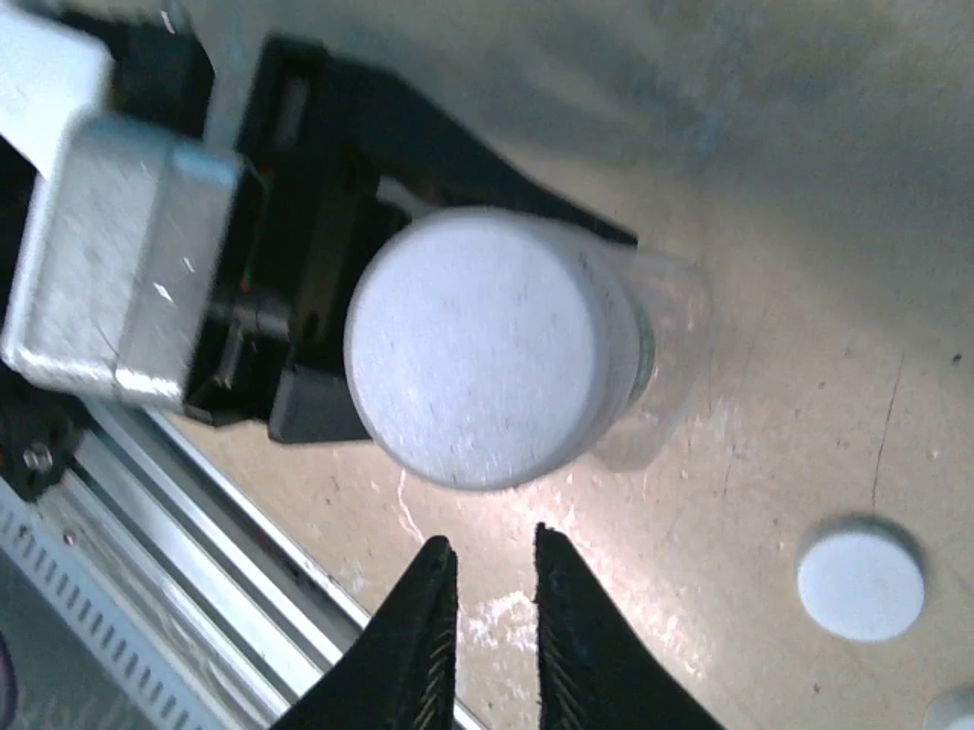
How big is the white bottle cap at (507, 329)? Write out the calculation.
Real size ≈ 4.0 cm
Endpoints: (370, 434), (602, 257)
Size in pixels = √((602 - 370)² + (434 - 257)²) = 292 px
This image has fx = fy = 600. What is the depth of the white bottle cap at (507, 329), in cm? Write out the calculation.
Distance = focal length · real size / size in pixels = 600 · 4.0 / 292 = 8.2 cm
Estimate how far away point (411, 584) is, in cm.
7.4
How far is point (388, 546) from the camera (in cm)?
27.7
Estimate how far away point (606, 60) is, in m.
0.230
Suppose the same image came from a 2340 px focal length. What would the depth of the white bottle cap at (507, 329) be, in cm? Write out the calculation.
Distance = focal length · real size / size in pixels = 2340 · 4.0 / 292 = 32.1 cm
